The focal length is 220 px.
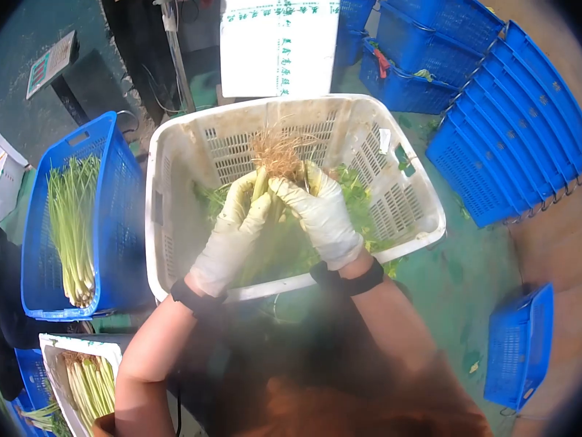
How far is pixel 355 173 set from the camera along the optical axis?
2.661 feet

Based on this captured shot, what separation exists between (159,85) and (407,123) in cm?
136.3

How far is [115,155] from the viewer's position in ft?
1.580

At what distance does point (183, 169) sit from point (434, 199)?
72.8cm

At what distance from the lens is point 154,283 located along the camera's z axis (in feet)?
1.174

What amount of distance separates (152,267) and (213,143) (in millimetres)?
412

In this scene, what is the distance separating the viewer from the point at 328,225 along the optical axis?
243 mm

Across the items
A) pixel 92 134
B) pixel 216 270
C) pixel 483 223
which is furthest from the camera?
pixel 483 223

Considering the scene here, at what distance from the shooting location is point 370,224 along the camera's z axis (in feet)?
2.574

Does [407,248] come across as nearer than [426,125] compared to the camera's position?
Yes

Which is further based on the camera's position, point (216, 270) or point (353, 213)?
point (353, 213)

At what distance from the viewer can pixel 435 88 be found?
0.930m

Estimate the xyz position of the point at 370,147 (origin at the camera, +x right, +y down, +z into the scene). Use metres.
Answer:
(0.271, -0.240, 0.700)

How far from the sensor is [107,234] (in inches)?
16.05

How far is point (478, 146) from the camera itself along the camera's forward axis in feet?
2.252

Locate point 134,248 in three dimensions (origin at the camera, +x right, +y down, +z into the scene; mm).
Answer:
(-510, 99, 594)

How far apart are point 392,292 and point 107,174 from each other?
0.665 meters

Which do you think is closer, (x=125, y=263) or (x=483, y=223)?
(x=125, y=263)

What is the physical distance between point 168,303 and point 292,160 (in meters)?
0.219

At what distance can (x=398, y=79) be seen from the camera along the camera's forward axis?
89.1 centimetres

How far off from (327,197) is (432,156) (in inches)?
41.95

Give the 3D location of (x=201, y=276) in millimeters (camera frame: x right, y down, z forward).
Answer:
(-105, 68, 244)

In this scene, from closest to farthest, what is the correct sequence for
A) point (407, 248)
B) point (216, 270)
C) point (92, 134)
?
point (216, 270) → point (407, 248) → point (92, 134)
